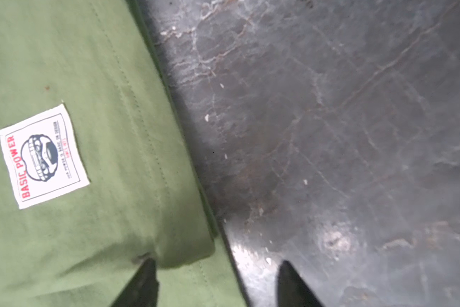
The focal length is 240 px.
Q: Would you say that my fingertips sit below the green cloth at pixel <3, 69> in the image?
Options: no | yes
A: yes
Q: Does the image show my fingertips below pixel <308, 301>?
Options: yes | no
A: no
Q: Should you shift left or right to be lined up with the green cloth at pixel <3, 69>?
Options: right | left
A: left
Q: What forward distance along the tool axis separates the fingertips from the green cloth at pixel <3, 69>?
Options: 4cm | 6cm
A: 6cm
